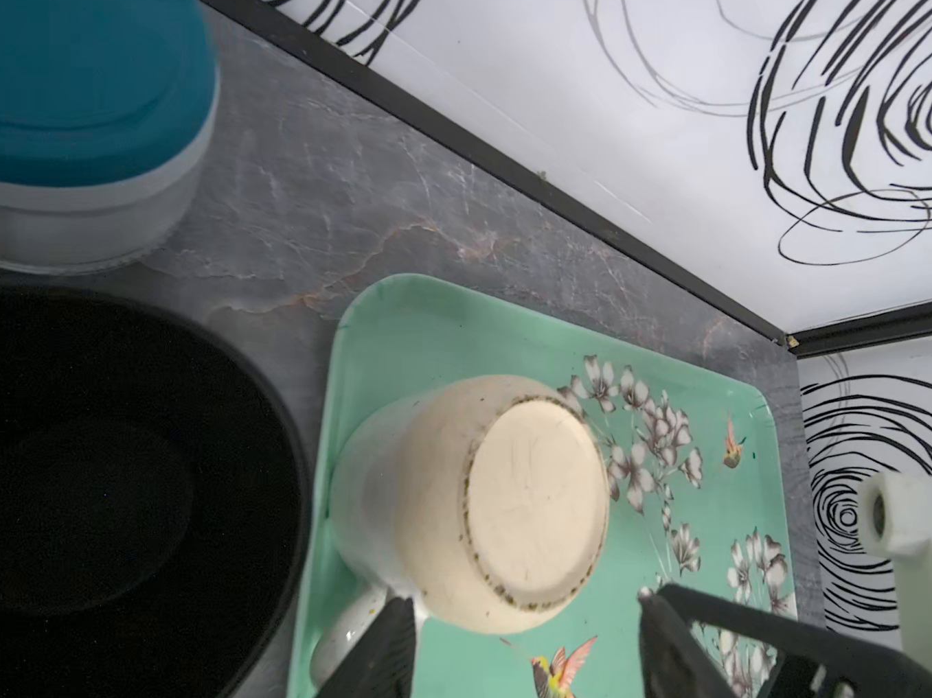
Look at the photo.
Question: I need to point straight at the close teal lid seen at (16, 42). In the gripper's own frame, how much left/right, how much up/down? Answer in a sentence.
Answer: It's 11.7 centimetres left and 10.0 centimetres up.

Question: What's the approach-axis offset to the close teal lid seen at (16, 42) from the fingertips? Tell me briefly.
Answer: About 6.6 centimetres.

